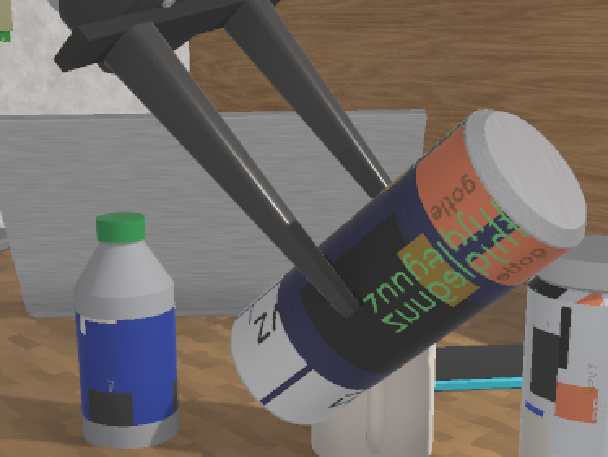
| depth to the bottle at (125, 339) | 62 cm |
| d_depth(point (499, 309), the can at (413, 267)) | 59 cm |
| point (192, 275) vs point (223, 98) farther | Point (223, 98) |
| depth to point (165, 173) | 80 cm |
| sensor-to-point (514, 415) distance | 69 cm |
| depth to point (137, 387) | 63 cm |
